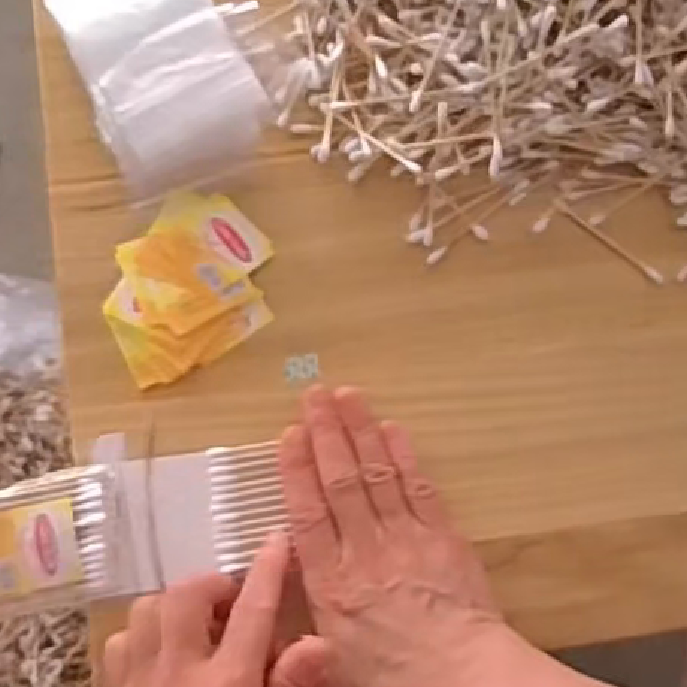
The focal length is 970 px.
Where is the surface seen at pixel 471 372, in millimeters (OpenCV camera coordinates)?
(62, 14, 468)

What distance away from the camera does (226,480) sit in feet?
1.51

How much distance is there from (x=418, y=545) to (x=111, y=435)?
0.497 feet

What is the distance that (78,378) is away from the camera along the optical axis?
47.2 cm

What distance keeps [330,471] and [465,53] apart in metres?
0.21

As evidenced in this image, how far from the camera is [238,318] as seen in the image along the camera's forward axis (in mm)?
473

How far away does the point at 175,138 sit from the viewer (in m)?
0.47

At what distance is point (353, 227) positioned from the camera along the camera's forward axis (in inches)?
19.15

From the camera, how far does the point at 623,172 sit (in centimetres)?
48.5

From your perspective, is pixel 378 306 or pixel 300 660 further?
pixel 378 306

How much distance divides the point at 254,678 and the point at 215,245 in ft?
0.66

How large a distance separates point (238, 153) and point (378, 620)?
0.23 meters

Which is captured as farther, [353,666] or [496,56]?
[496,56]

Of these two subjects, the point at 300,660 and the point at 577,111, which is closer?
the point at 300,660

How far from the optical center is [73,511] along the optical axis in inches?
17.45

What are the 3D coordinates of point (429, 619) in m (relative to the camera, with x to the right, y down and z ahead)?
(0.038, 0.121, 0.421)

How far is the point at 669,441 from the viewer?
1.507ft

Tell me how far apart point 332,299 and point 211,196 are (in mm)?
76

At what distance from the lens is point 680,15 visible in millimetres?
455

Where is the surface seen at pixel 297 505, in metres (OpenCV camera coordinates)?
(-0.021, 0.075, 0.449)

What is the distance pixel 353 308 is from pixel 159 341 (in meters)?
0.09
